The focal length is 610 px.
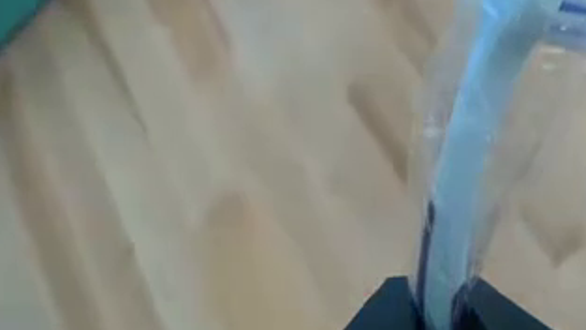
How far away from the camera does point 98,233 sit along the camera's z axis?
0.44 metres

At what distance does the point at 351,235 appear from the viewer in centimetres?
34.1

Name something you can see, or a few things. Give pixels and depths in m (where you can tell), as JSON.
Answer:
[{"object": "toothbrush", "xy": [497, 98]}, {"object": "handle", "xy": [437, 289], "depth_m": 0.090}]

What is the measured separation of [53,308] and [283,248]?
18.8cm

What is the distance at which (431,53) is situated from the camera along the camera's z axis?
0.34 metres

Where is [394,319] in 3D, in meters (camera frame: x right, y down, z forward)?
(0.014, 0.022, 0.083)

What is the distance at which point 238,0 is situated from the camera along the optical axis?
16.86 inches

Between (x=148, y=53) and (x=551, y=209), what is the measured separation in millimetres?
303

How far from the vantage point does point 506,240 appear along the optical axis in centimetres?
29.5

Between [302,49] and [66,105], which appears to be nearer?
[302,49]

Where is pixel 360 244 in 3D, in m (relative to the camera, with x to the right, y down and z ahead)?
(0.038, 0.044, 0.337)

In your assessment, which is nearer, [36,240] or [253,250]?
[253,250]

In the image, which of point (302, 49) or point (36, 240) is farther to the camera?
point (36, 240)

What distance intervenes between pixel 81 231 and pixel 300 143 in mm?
179

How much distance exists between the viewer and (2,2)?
0.51m

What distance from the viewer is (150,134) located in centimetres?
44.0

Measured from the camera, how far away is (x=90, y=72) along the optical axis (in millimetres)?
487

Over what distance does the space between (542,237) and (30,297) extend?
358 millimetres
